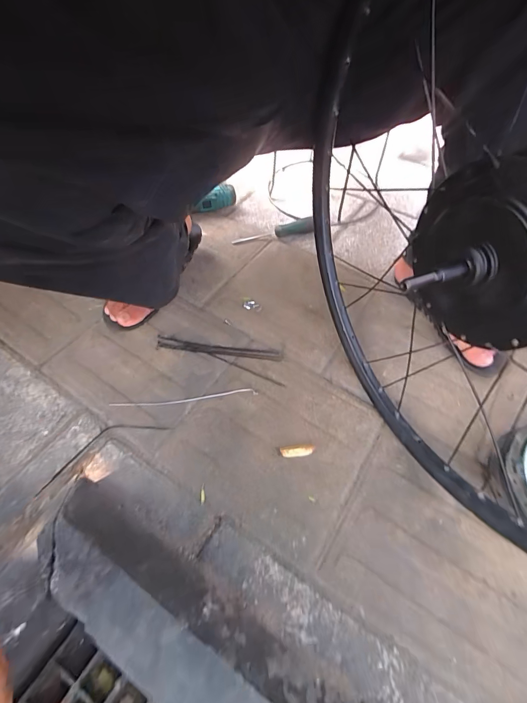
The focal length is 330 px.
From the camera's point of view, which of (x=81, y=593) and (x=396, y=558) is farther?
(x=396, y=558)

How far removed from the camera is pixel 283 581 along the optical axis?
15.14 inches

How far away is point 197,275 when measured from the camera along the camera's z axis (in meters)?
0.655

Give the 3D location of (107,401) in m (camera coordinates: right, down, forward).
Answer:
(-0.239, 0.077, 0.508)

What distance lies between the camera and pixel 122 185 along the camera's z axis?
0.976ft

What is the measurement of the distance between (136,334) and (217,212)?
0.384m

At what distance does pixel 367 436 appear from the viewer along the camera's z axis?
48.8cm

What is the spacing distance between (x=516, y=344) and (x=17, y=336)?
2.271ft

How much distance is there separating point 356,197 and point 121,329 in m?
0.634

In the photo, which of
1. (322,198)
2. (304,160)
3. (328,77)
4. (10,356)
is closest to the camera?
(328,77)

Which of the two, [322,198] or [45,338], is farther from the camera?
[45,338]

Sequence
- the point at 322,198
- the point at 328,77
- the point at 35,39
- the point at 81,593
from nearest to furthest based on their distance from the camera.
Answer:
1. the point at 35,39
2. the point at 81,593
3. the point at 328,77
4. the point at 322,198

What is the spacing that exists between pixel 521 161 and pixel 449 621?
454 mm

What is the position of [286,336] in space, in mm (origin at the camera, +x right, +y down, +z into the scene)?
(40, -26, 582)

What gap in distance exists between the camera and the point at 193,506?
1.413ft

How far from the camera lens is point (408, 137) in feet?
3.093

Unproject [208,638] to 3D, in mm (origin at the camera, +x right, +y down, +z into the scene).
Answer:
(-53, 278, 321)

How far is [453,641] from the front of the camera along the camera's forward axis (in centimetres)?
35.9

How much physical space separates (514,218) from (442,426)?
343 millimetres

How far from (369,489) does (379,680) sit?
7.33 inches

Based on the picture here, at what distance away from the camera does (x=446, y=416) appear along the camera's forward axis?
1.663ft

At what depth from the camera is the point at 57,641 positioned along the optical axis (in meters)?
0.385

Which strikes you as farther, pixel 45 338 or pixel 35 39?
pixel 45 338
